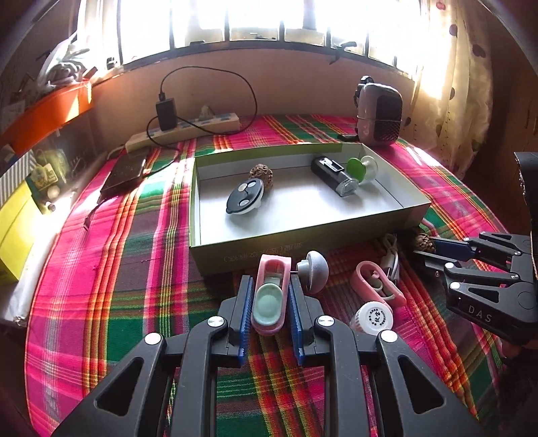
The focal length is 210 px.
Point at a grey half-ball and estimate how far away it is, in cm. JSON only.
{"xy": [314, 271], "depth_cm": 11.3}
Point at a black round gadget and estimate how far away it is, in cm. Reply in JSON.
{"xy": [244, 196], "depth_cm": 19.8}
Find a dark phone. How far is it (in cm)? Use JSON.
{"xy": [126, 171], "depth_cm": 26.6}
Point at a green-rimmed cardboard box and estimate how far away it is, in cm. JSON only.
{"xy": [303, 245], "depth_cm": 15.6}
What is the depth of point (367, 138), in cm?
34.3
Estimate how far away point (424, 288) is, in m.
0.142
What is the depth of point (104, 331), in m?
0.112
